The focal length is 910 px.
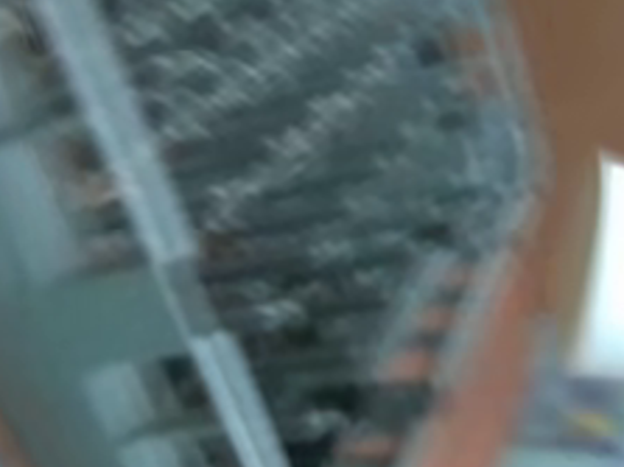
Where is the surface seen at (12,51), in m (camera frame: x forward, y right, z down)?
(0.290, -0.093, -0.057)

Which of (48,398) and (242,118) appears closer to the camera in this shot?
(48,398)

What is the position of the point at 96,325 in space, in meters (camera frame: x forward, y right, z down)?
(0.321, -0.073, 0.031)

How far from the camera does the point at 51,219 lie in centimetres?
30.8

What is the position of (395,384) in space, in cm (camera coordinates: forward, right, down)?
(49.3, 4.6, 8.1)

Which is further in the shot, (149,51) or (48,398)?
(149,51)

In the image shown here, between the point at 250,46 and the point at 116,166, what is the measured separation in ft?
0.850

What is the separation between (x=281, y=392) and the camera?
49.2 centimetres

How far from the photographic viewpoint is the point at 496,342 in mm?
886

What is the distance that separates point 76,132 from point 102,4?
0.528 feet

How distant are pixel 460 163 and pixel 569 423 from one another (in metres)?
0.408

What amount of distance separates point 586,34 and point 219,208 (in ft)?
1.753

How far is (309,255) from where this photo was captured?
53.9 cm

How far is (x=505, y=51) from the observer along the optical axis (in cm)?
74.9

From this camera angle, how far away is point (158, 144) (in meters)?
0.455

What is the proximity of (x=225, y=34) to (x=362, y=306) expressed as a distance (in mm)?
184

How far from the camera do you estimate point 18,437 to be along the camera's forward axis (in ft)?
1.157

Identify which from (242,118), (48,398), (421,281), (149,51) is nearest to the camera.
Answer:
(48,398)

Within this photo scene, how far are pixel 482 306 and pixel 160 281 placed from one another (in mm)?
307

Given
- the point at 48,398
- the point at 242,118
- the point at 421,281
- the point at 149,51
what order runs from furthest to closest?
1. the point at 421,281
2. the point at 242,118
3. the point at 149,51
4. the point at 48,398

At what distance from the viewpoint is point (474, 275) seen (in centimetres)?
59.4

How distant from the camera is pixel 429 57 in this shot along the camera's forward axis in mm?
708
